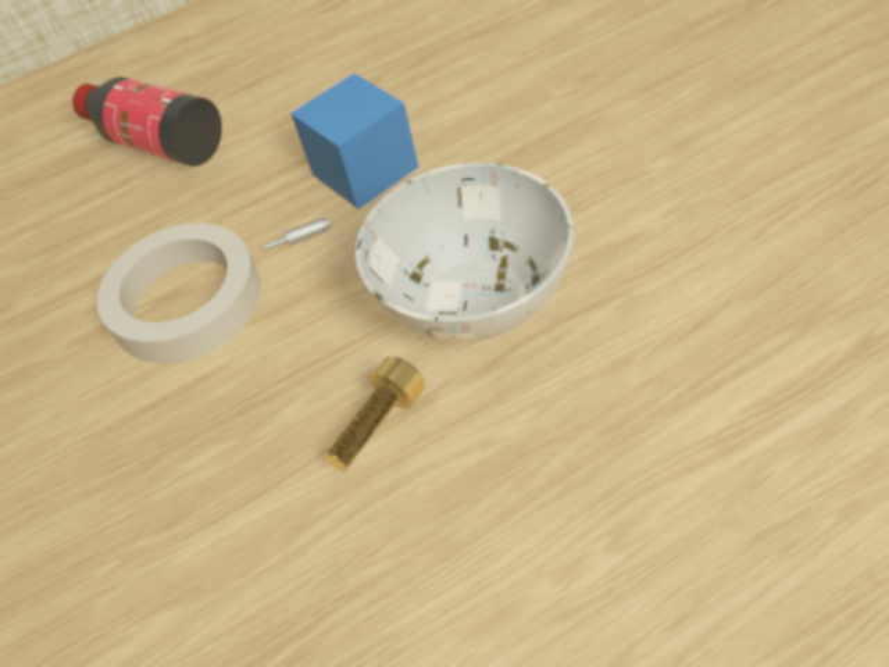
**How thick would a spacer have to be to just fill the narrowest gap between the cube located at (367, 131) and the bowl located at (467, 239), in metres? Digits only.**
0.07

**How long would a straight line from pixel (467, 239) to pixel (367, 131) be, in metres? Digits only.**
0.11

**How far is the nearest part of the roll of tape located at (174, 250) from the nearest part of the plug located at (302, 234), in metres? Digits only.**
0.01

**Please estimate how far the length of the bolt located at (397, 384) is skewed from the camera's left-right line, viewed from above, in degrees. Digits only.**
57

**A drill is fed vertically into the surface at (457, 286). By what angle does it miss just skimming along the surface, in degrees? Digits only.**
90

